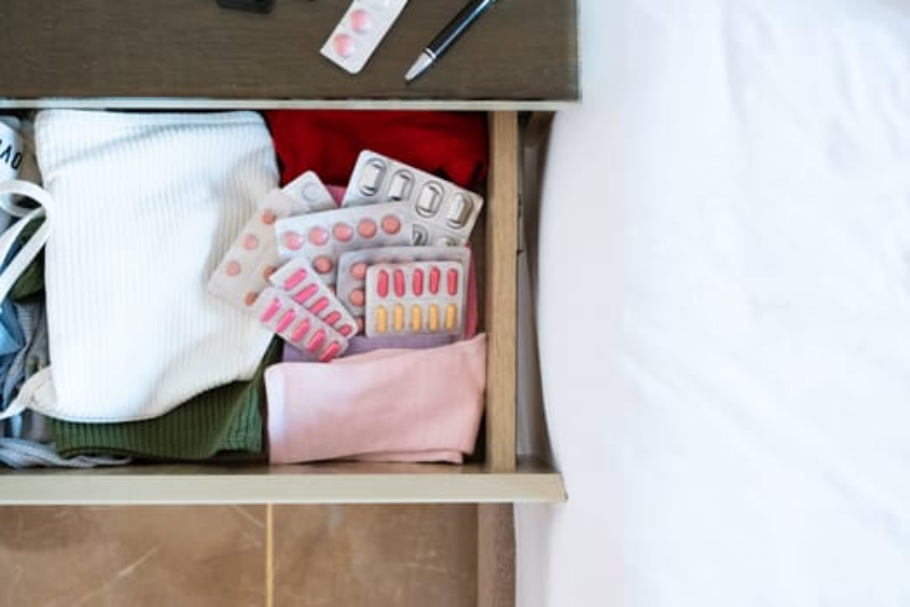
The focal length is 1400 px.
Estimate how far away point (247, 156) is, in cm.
113.1
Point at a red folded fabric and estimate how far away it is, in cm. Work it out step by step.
Pixel: (380, 136)
Edges: (273, 137), (486, 144)
Apparent size = √((486 − 273)² + (144 − 137)²) = 213 px
Physical size ≈ 17.4 cm
Distance from the camera = focal length × physical size ÷ apparent size = 1400 × 17.4 ÷ 213 = 114.4 cm
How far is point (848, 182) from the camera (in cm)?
92.4
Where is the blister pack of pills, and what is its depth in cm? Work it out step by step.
Pixel: (420, 198)
Edges: (354, 169), (472, 226)
Apparent size = √((472 − 354)² + (226 − 169)²) = 131 px
Physical size ≈ 10.5 cm
Distance from the camera = focal length × physical size ÷ apparent size = 1400 × 10.5 ÷ 131 = 112.2 cm
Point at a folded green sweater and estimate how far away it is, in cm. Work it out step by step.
Pixel: (181, 425)
Edges: (59, 453), (264, 403)
Apparent size = √((264 − 59)² + (453 − 403)²) = 211 px
Physical size ≈ 16.5 cm
Distance from the camera = focal length × physical size ÷ apparent size = 1400 × 16.5 ÷ 211 = 109.5 cm
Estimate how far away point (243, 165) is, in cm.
112.9
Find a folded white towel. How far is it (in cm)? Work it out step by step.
Pixel: (143, 257)
Edges: (118, 420), (167, 115)
Apparent size = √((167 − 118)² + (420 − 115)²) = 309 px
Physical size ≈ 24.0 cm
Distance from the camera = focal length × physical size ÷ apparent size = 1400 × 24.0 ÷ 309 = 108.7 cm
